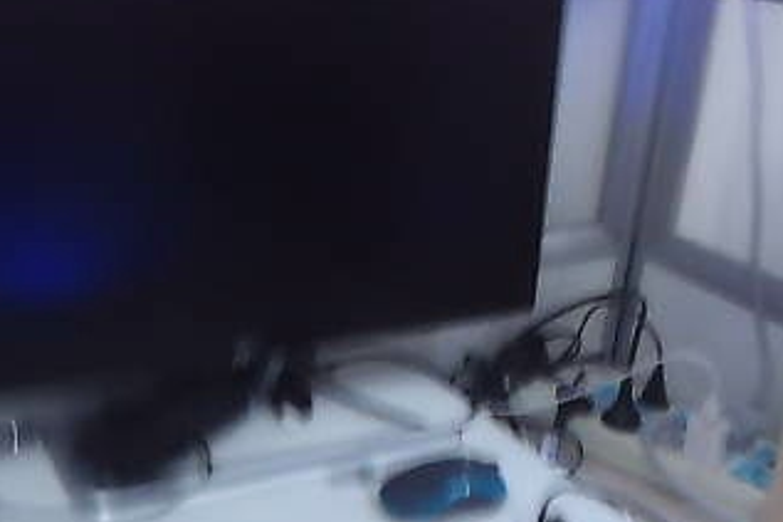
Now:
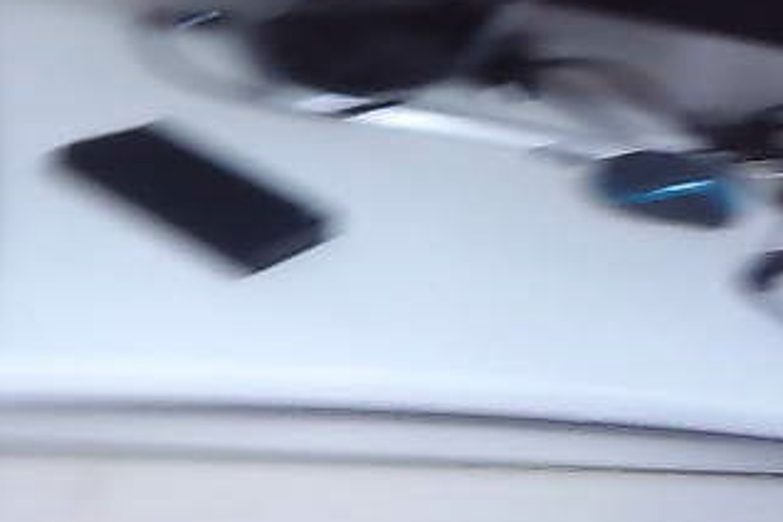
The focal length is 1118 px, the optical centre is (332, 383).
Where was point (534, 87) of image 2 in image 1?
[316, 399]
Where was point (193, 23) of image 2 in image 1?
[4, 455]
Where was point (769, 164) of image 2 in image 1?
[534, 388]
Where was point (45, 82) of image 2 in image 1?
out of view
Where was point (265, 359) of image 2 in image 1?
out of view
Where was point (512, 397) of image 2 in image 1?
out of view
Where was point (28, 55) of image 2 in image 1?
out of view
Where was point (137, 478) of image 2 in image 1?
out of view
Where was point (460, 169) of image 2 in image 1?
out of view
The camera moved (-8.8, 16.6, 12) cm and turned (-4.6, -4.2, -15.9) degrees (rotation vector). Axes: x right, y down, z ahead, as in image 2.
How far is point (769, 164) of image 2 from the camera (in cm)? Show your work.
In image 1: (534, 388)
Lens distortion: small
Without the rotation = (534, 388) rotated by (4.6, 4.2, 15.9) degrees = (622, 366)
Shift in y = 366 - 164 = 202 px
Pixels from centre = 366 - 383 = -17 px
Depth = (focal length * move down - pixels from centre * move ahead) / shift = (1118 * 16.6 - (-17) * 12) / 202 = (18558.8 - (-204)) / 202 = 18762.8 / 202 = 92.9 cm
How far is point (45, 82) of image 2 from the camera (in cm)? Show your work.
In image 1: out of view, so can't triangulate
Depth: about 62.5 cm
